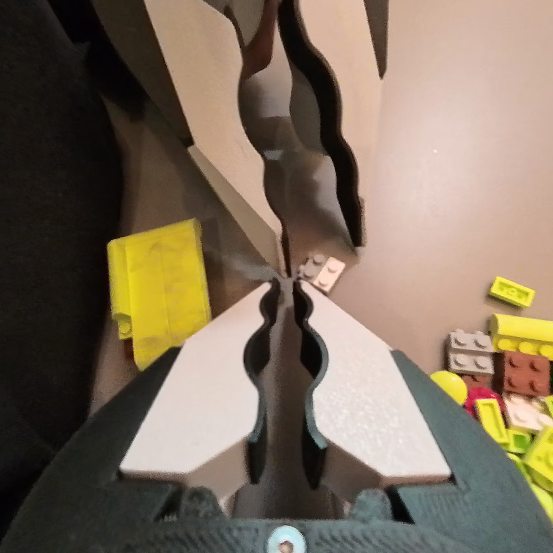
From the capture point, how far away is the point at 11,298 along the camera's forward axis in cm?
14.4

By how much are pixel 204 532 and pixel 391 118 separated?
0.673 feet

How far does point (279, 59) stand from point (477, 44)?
11.3 centimetres

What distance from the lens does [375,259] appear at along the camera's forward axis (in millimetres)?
165

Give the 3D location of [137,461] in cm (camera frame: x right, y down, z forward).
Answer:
(-2.7, 3.6, 6.3)

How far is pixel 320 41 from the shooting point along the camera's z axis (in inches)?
5.01

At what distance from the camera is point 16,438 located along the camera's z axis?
12.4 cm

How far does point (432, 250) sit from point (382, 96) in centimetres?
9.6

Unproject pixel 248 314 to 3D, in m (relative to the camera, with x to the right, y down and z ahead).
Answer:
(-0.009, 0.013, 0.108)

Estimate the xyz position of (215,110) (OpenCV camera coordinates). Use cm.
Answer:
(-2.0, -5.5, 12.4)

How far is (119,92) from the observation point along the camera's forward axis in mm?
235

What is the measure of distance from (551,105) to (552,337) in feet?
0.418

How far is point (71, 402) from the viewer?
148 mm

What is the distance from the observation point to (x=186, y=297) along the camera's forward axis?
0.141 m

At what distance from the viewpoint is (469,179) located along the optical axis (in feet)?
0.570

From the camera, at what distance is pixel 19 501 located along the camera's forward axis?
122 mm

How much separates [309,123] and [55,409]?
172 mm
